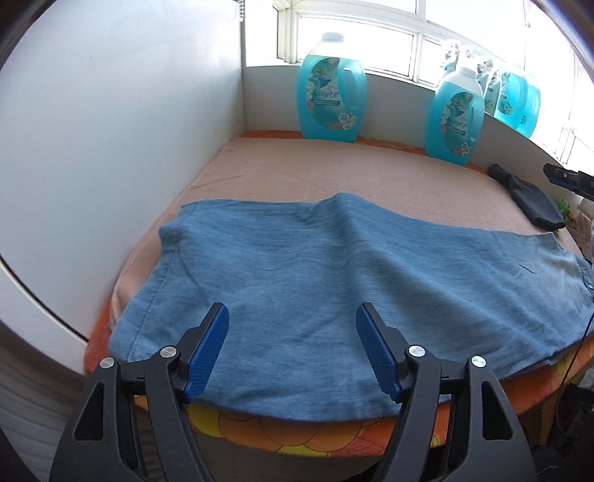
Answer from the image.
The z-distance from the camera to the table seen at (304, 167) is 0.385 metres.
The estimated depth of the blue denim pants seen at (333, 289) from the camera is 0.200 metres.
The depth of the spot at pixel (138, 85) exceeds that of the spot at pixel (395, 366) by 0.115 metres.
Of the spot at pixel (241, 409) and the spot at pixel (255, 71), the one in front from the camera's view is the spot at pixel (241, 409).
